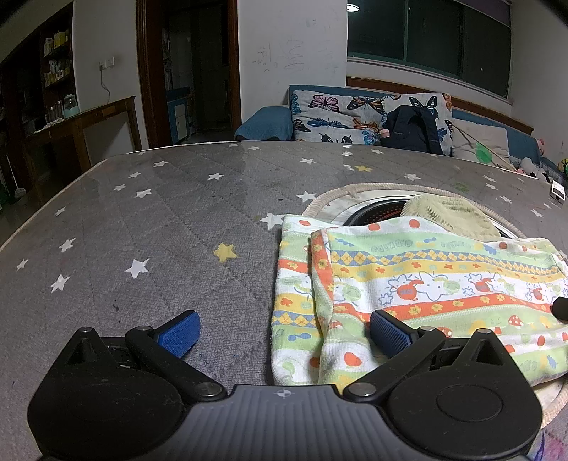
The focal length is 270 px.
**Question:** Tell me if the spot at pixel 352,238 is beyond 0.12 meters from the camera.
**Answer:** Yes

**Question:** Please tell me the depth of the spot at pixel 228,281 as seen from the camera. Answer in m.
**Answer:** It's about 0.18 meters away.

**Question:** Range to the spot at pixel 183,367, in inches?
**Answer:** 3 inches from the camera.

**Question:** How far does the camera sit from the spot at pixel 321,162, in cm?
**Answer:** That's 37 centimeters.

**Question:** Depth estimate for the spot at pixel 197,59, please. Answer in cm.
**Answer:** Around 298 centimeters.

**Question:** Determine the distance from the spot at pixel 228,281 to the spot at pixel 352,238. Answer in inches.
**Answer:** That's roughly 4 inches.

